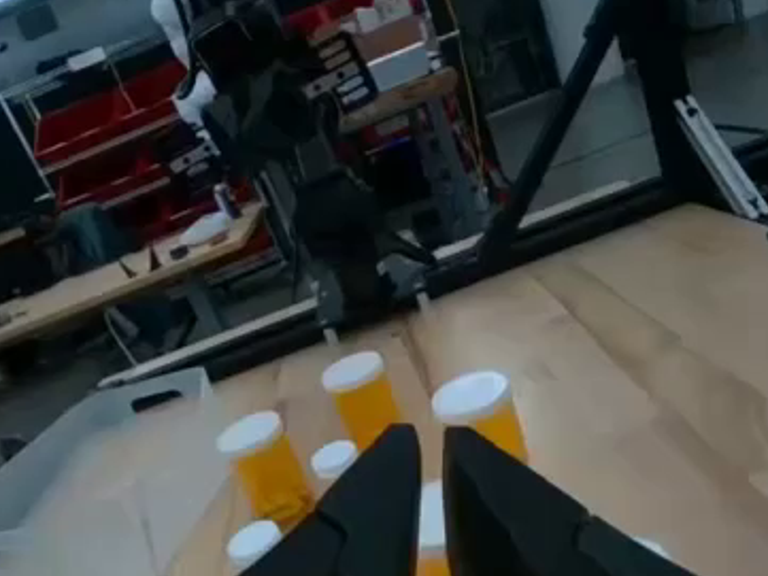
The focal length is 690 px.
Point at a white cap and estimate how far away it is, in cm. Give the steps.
Position in the image: (471, 398)
Edges: (435, 413), (507, 381)
Size in pixels = √((507 - 435)² + (413 - 381)²) = 79 px
Actual size ≈ 4.4 cm
Depth = focal length × actual size / size in pixels = 690 × 4.4 / 79 = 38.4 cm
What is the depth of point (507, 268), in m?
0.766
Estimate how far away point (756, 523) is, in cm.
31.8
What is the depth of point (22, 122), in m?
4.822
